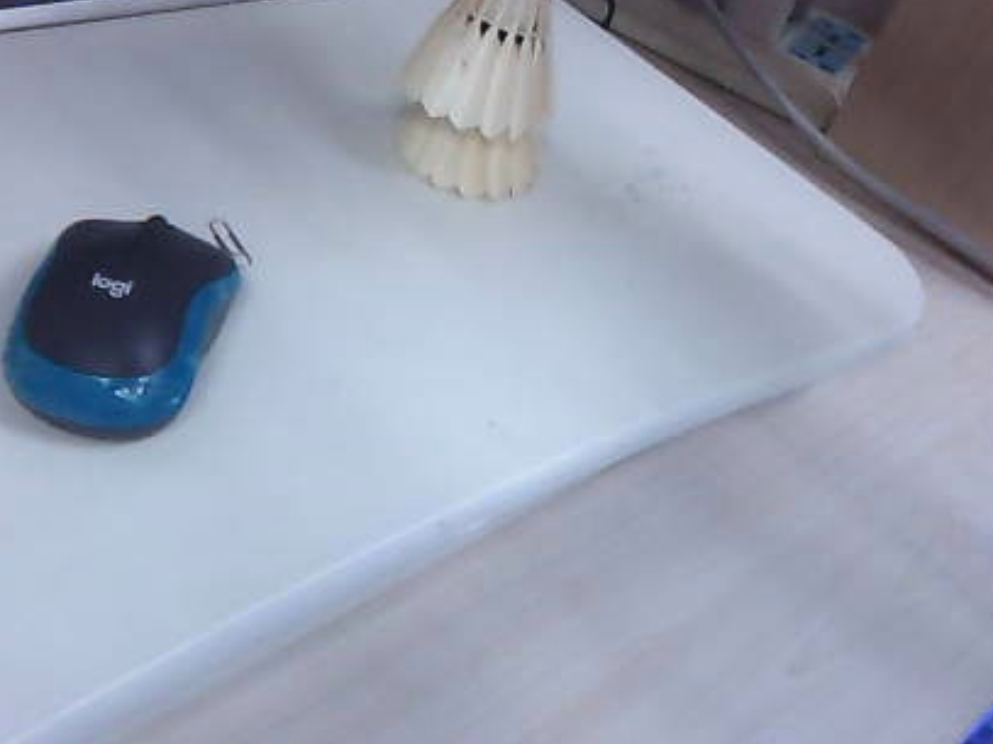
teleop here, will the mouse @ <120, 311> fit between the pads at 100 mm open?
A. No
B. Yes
B
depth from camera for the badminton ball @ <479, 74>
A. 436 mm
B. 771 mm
A
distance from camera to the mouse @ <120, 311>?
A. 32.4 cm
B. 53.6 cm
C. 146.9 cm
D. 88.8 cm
A
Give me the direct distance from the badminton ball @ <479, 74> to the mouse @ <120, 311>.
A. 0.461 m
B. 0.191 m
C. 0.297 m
B
